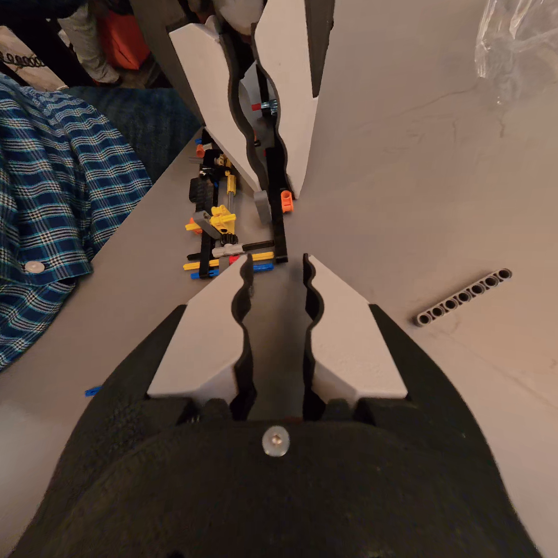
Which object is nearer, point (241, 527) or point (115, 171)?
point (241, 527)

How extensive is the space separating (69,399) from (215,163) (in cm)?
21.8

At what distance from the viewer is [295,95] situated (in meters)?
0.13

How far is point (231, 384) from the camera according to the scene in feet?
0.23

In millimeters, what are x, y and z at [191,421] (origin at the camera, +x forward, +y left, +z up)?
(61, 23, -37)

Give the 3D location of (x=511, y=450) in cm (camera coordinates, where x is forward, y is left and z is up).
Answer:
(11.1, -11.1, -8.1)

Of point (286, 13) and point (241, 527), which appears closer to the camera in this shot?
point (241, 527)

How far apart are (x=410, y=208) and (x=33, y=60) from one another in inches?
102.80

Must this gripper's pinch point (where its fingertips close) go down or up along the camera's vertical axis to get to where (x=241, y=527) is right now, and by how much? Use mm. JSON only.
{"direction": "down", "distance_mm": 56}

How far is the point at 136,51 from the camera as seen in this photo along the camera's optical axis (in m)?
1.52

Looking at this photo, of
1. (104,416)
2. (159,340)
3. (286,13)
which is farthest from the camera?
(286,13)

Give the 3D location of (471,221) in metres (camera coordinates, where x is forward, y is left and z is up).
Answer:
(0.146, -0.120, 0.036)

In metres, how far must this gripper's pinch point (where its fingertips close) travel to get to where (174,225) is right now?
0.11

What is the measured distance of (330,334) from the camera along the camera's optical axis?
0.263ft

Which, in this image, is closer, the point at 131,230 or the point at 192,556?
the point at 192,556

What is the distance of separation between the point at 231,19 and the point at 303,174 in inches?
3.42

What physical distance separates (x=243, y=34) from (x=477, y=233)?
182 millimetres

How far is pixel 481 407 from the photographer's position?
11.9cm

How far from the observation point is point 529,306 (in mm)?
126

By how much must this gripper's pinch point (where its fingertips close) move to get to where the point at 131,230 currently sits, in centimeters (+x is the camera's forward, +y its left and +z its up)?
(6.3, 13.6, 2.9)

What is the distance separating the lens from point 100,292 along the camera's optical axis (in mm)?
202

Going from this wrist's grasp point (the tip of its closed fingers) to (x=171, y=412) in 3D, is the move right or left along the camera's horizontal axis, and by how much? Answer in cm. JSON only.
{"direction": "left", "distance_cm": 2.7}

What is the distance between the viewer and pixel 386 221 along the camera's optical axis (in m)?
0.16

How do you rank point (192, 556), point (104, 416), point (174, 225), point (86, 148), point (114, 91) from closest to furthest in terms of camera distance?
1. point (192, 556)
2. point (104, 416)
3. point (174, 225)
4. point (86, 148)
5. point (114, 91)

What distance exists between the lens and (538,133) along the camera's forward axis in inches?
5.93

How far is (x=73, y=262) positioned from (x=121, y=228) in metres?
0.05

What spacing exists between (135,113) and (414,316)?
0.36 meters
